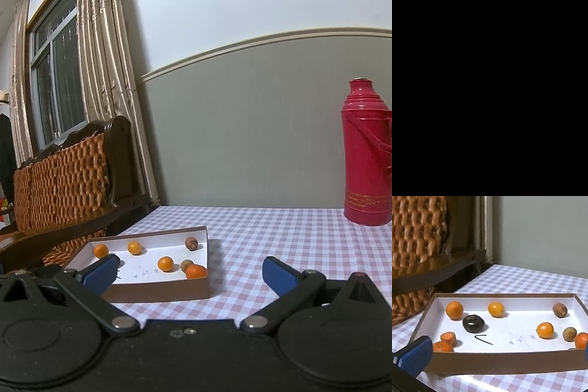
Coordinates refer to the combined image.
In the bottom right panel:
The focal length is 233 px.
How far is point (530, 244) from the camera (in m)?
0.848
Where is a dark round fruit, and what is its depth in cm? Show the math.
Pixel: (473, 323)
Opposite edges: (462, 325), (484, 323)
Apparent size = sqrt((484 - 462)^2 + (325 - 323)^2) = 22 px
True size ≈ 4.4 cm
Distance from the camera = focal length * true size / apparent size = 233 * 4.4 / 22 = 46.6 cm
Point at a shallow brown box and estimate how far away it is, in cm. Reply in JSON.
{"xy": [510, 364], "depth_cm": 33.9}
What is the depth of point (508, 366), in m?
0.340
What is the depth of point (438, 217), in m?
0.742
